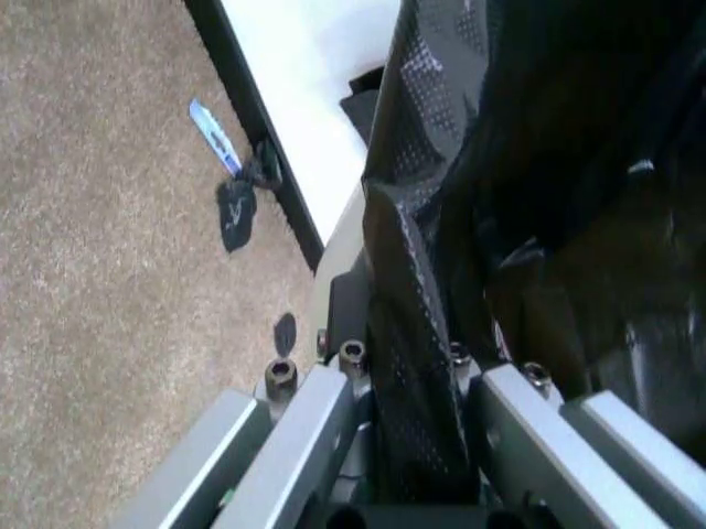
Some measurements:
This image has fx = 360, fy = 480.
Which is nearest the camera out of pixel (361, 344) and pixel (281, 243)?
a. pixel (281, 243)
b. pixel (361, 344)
b. pixel (361, 344)
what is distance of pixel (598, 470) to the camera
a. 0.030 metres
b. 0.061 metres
b. 0.061 metres
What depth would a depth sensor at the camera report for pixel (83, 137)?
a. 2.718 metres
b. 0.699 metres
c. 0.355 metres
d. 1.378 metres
c. 0.355 metres
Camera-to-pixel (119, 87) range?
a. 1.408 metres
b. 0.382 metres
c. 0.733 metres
b. 0.382 metres
